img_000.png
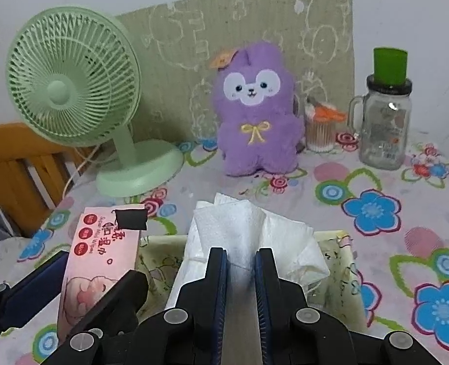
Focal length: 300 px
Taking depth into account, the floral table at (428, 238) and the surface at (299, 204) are 18.2 cm apart.
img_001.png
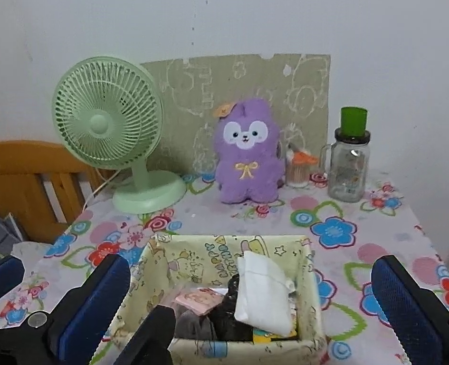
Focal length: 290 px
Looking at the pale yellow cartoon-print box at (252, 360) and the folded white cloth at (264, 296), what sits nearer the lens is the pale yellow cartoon-print box.
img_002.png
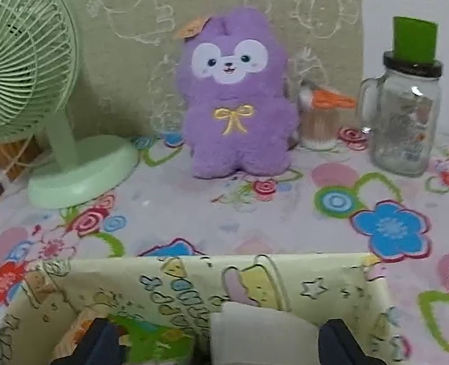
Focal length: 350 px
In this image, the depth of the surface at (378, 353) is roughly 12.5 cm.
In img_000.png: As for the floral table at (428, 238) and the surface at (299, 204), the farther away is the surface at (299, 204).
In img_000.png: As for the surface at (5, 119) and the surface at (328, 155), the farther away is the surface at (5, 119).
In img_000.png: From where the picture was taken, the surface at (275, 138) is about 44.6 cm away.
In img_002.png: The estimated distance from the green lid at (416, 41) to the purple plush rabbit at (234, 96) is 21.2 cm.
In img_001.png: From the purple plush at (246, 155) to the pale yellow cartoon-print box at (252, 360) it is 40.7 cm.
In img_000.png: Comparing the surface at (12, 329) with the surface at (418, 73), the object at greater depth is the surface at (418, 73).
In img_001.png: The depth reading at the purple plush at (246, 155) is 56.9 cm.
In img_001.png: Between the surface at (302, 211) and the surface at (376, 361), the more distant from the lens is the surface at (302, 211).
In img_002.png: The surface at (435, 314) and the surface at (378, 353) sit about 14.2 cm from each other.
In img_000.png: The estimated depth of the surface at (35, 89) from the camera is 34.7 cm.
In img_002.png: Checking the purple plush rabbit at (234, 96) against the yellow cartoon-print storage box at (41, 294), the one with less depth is the yellow cartoon-print storage box.
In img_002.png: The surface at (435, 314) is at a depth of 22.2 cm.
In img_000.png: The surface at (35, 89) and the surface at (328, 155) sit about 47.3 cm from each other.
